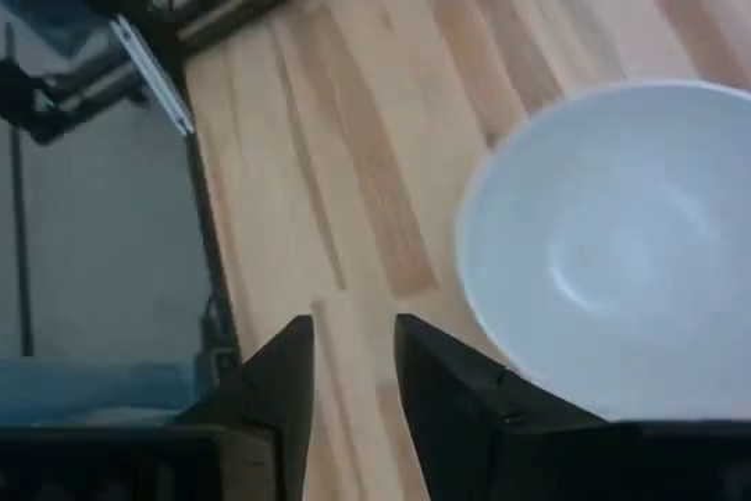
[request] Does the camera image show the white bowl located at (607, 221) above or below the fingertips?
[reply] above
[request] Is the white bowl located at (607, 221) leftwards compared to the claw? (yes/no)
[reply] no
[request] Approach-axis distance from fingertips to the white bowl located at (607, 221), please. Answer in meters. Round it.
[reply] 0.20 m
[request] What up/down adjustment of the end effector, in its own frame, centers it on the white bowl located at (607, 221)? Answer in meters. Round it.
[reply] down: 0.03 m
